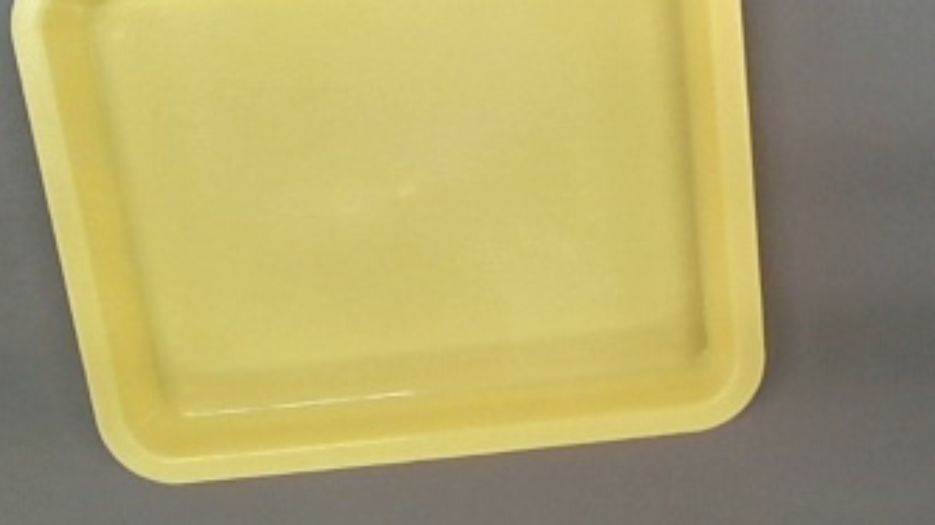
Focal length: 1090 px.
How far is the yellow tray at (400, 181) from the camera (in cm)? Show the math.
Actual size ≈ 33.5 cm
Opposite edges: (55, 225), (747, 148)
Size in pixels = √((747 - 55)² + (225 - 148)²) = 696 px
Distance from the camera = focal length × actual size / size in pixels = 1090 × 33.5 / 696 = 52.5 cm
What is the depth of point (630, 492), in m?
0.577
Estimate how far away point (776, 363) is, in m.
0.560
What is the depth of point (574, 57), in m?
0.526
